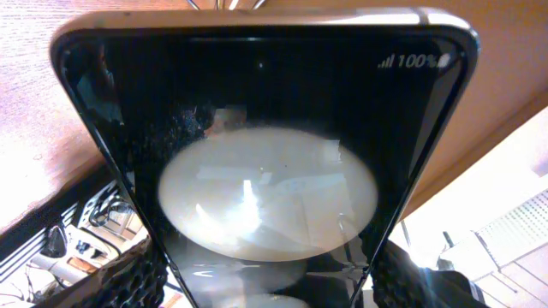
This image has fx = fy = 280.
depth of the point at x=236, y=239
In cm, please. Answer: 8.5 centimeters
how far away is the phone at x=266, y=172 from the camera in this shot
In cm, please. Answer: 7.2 centimeters
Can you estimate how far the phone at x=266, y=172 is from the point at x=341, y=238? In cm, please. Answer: 3.4 centimeters
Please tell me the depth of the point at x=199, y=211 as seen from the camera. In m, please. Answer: 0.079 meters
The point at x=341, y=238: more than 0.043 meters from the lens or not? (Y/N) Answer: Y
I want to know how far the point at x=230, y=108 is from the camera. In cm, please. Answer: 6.1 centimeters
